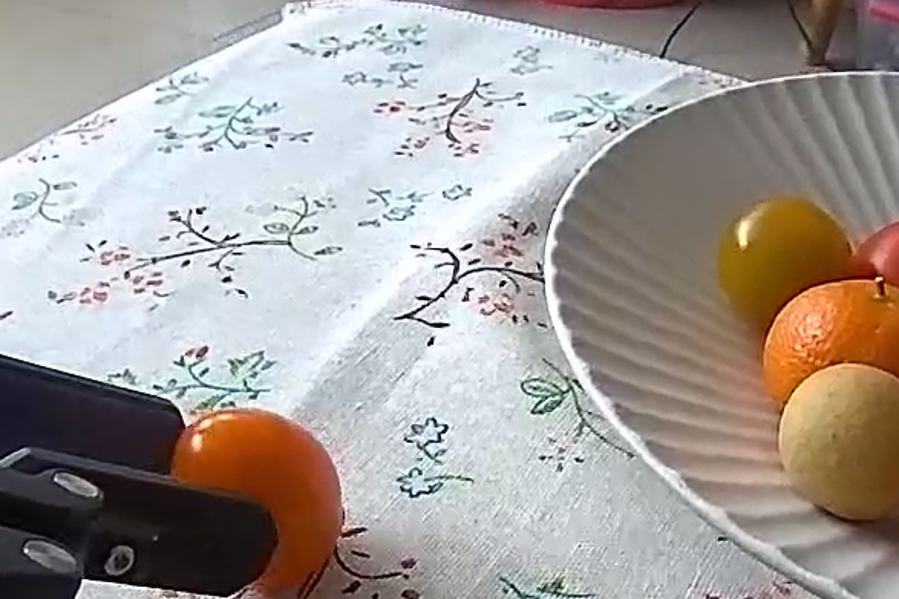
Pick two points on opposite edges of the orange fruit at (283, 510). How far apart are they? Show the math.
Actual size ≈ 3.5 cm
Edges: (211, 411), (325, 567)
Size in the image = sqrt((325 - 211)^2 + (567 - 411)^2) = 193 px
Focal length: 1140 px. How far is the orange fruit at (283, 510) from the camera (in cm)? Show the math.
Depth = focal length * actual size / size in the image = 1140 * 3.5 / 193 = 20.7 cm
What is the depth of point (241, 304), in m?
0.286
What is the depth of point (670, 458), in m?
0.180
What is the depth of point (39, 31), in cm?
134.2
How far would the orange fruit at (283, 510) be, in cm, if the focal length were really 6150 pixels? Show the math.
Depth = focal length * actual size / size in the image = 6150 * 3.5 / 193 = 111.5 cm
